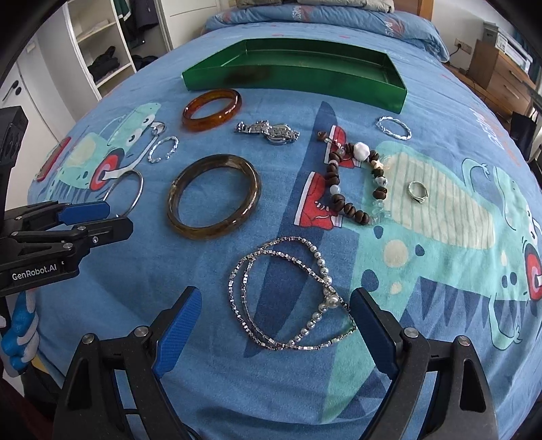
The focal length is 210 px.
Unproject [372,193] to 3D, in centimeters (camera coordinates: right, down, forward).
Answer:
(7.3, -2.8, 14.4)

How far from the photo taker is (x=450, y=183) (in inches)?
5.57

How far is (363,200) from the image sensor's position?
14.2cm

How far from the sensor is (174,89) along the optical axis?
264 mm

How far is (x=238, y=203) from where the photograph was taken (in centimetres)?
14.8

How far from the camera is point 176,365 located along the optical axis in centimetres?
11.4

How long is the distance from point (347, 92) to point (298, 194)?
0.512 feet

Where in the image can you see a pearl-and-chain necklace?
[318,260]

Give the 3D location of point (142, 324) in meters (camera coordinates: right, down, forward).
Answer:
(-0.103, 0.072, 0.126)

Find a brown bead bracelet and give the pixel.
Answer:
(338,200)

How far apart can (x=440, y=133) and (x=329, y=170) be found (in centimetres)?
18.0

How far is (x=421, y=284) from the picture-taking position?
0.367ft

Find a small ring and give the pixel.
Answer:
[418,192]

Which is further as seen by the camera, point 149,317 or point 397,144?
point 397,144

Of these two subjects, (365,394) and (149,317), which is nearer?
(365,394)

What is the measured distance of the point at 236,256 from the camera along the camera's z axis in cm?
13.3

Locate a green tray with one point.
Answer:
(287, 79)

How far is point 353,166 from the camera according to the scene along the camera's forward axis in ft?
0.512

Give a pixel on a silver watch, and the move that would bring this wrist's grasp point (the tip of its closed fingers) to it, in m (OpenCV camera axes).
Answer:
[271, 132], offset (-0.005, -0.123, 0.040)

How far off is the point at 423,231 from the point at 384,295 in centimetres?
5.9

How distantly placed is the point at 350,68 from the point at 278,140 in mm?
249
